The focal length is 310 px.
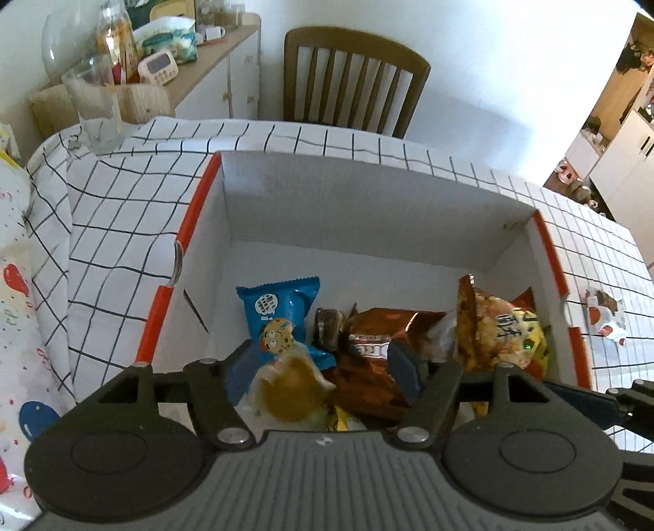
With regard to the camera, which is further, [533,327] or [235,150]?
[235,150]

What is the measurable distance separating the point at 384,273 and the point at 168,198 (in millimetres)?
247

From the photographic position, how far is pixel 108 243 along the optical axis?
0.874 ft

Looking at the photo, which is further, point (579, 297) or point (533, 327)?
point (579, 297)

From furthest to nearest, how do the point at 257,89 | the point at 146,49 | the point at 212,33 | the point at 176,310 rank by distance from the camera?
the point at 257,89 > the point at 212,33 > the point at 146,49 > the point at 176,310

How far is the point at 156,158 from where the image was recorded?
0.34 m

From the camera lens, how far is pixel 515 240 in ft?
0.81

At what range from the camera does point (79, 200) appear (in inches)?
11.18

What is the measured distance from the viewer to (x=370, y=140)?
39.9 cm

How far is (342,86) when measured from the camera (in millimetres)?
854

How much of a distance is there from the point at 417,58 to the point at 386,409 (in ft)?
2.86

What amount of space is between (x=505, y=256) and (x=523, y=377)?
0.22m

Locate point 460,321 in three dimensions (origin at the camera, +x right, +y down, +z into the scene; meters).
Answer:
(0.097, 0.035, 0.200)

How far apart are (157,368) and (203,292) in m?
0.08

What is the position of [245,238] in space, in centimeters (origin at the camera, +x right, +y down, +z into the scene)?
(-7.3, -3.2, 27.9)

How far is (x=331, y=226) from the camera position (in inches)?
10.28

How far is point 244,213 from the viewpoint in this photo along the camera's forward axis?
9.92 inches

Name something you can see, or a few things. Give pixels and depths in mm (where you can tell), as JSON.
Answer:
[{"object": "blue cookie pack", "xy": [282, 315], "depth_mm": 211}, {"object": "yellow chip bag", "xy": [503, 335], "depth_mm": 172}, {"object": "brown pack", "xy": [376, 339], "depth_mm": 193}, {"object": "glass", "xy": [98, 114]}, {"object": "wrapped yellow bun", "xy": [288, 394]}, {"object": "chair", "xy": [352, 78], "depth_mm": 826}]
